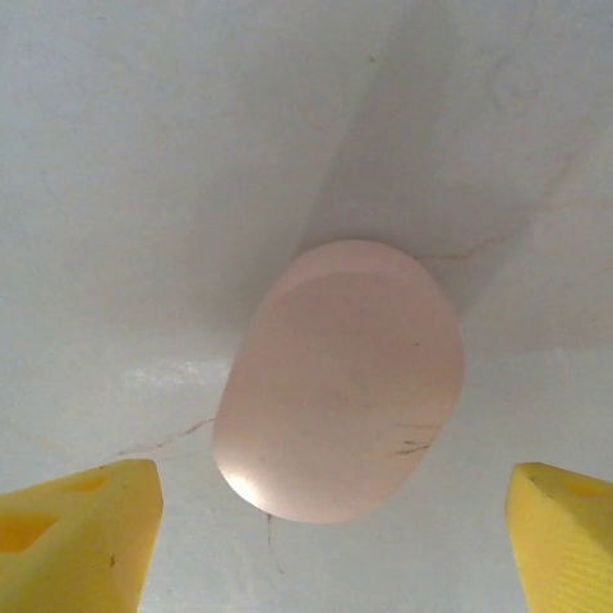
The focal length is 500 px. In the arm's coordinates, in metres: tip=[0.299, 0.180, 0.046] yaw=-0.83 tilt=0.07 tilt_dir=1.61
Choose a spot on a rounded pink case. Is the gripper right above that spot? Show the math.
Rounded pink case: pixel (340, 382)
Going straight down, the gripper lands at: (335, 465)
Offset right in the image ≈ 0.001 m
Offset up in the image ≈ 0.018 m
Image right, in the arm's axes = (cos(yaw), sin(yaw)) = (cos(-0.83), sin(-0.83)) = (0.675, -0.738)
Image up, in the arm's axes = (-sin(yaw), cos(yaw)) = (0.738, 0.675)
Move = offset right × image right + offset up × image up = 0.001 × (0.675, -0.738) + 0.018 × (0.738, 0.675) = (0.014, 0.011) m
Goal = tip + move = (0.299, 0.180) + (0.014, 0.011) = (0.313, 0.191) m
Length of the move = √(0.014² + 0.011²) = 0.018 m
Lined up (within 0.02 m)? 0.018 < 0.02, so yes
